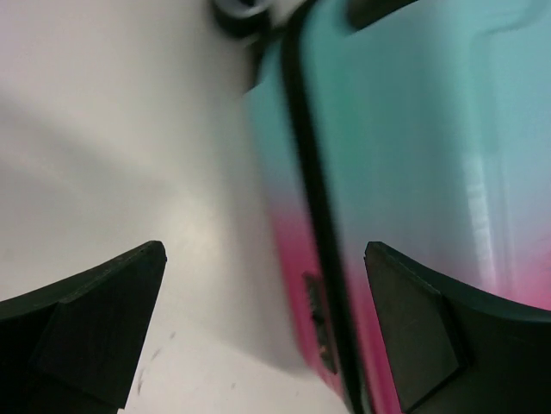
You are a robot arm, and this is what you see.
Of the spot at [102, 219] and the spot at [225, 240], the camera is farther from the spot at [225, 240].
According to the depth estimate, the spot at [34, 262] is 27.3 cm from the camera.
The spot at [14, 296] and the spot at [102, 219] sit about 8.8 cm from each other.
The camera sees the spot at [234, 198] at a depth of 34.9 cm.
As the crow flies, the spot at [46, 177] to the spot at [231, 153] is 16.3 cm.
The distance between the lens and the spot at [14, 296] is 26.7 cm.
